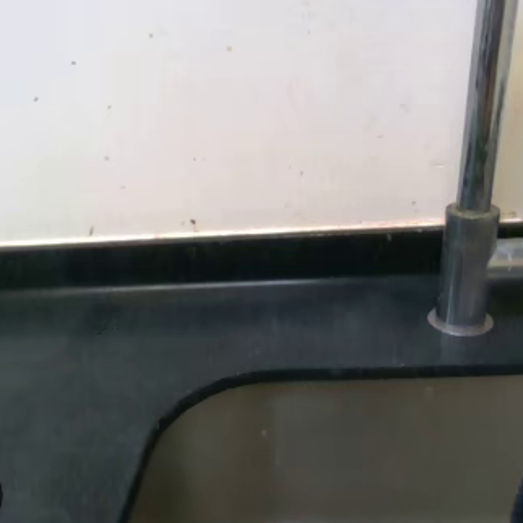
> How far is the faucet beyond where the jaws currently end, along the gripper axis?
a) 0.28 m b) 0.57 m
a
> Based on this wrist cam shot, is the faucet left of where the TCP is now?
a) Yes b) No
b
